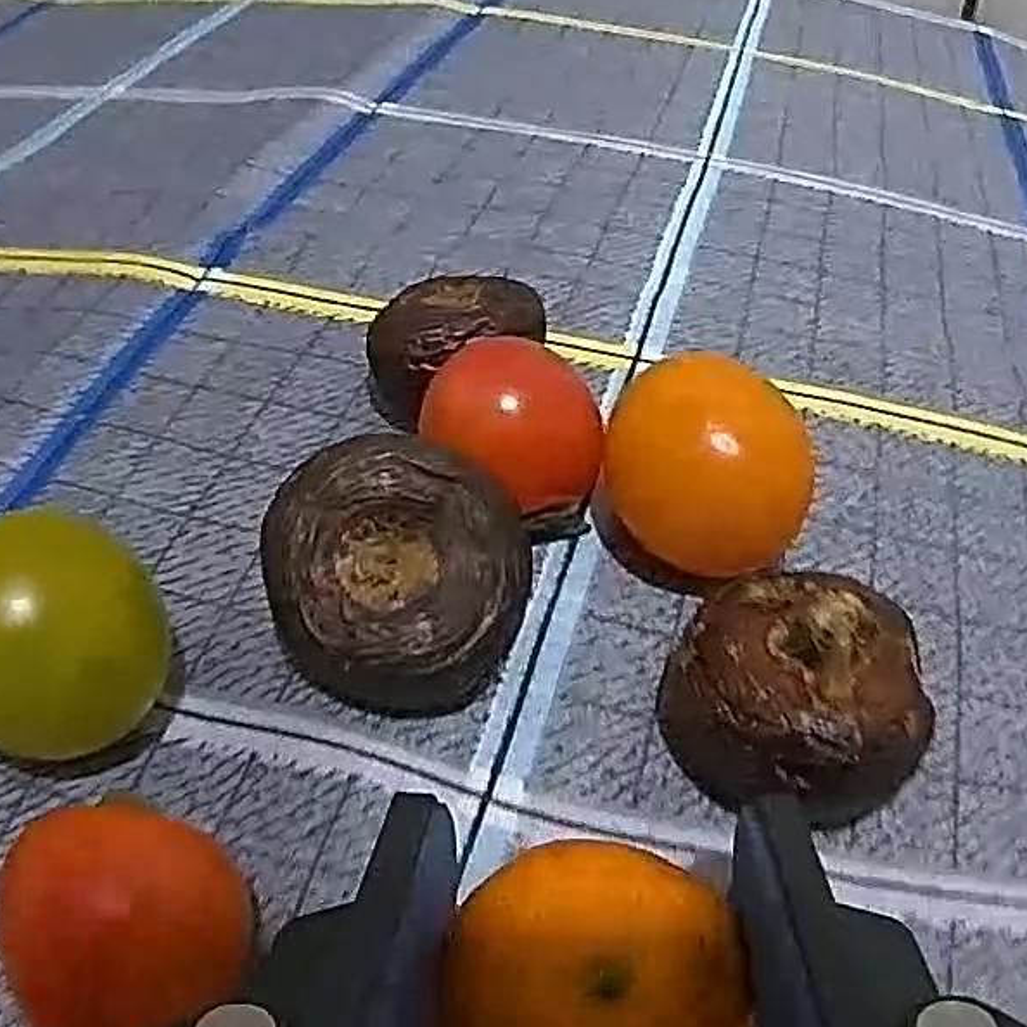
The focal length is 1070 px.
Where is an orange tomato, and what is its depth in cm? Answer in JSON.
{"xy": [709, 448], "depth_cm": 16.4}
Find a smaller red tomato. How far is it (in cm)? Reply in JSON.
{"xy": [509, 401], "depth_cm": 16.9}
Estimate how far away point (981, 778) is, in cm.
15.8
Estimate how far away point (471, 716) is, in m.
0.16
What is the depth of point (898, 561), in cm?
18.9
